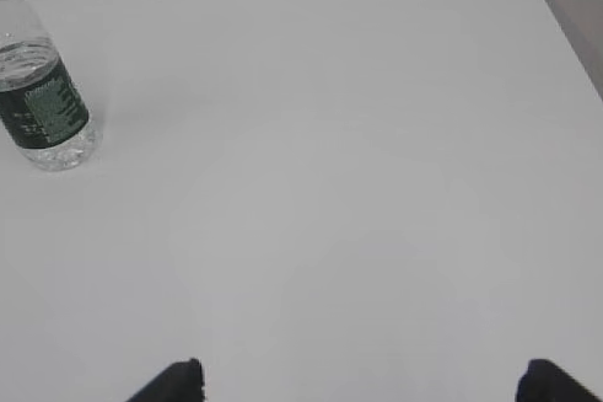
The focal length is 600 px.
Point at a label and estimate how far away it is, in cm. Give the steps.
Position in the image: (43, 112)
Edges: (5, 125), (75, 90)
Size in pixels = √((75 - 5)² + (125 - 90)²) = 78 px
Real size ≈ 5.5 cm
Depth = focal length · real size / size in pixels = 600 · 5.5 / 78 = 42.3 cm
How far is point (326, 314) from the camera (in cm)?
39.3
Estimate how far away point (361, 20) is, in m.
0.587
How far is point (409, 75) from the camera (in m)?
0.537
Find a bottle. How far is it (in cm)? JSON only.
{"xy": [12, 59], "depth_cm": 42.0}
